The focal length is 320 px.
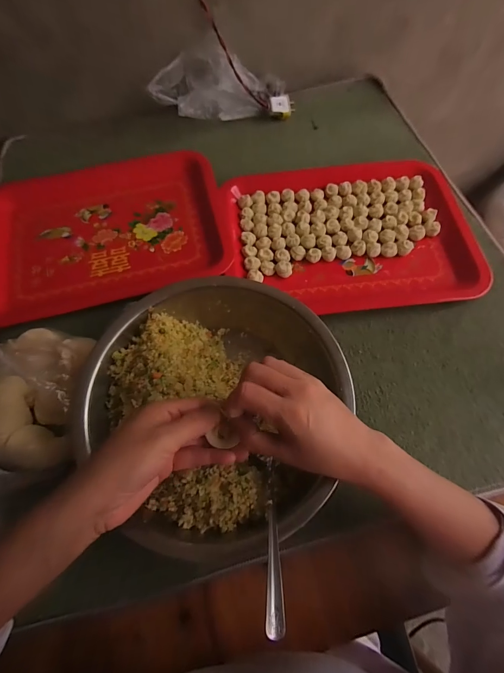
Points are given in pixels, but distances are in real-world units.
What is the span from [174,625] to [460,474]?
34.7 centimetres

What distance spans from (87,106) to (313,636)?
897mm

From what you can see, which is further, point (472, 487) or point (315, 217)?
point (315, 217)

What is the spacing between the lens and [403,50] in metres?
0.64

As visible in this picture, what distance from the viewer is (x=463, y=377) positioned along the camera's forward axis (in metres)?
0.40

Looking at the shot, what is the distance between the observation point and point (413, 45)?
2.100ft

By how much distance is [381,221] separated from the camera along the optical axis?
1.619 feet

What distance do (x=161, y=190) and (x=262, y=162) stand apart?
0.20m

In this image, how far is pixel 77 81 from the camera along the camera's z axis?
0.59m

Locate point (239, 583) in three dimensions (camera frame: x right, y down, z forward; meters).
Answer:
(-0.013, 0.259, 0.331)

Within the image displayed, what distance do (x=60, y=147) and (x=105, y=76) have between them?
0.16 metres

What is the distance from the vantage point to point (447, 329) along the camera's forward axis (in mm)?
434

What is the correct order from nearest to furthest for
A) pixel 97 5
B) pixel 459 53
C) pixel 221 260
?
1. pixel 221 260
2. pixel 97 5
3. pixel 459 53

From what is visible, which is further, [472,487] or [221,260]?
[221,260]

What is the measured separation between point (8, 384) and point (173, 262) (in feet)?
0.86

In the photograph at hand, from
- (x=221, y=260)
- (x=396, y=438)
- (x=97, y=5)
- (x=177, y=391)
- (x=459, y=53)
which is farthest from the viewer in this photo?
(x=459, y=53)

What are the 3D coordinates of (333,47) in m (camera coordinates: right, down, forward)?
(0.156, -0.554, 0.606)

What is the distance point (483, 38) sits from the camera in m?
0.67

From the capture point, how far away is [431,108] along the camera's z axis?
76.8cm

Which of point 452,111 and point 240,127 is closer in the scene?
point 240,127

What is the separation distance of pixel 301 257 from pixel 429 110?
2.090 feet

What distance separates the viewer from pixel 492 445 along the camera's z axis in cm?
37.3

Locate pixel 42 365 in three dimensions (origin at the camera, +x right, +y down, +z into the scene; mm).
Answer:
(-240, 33, 362)
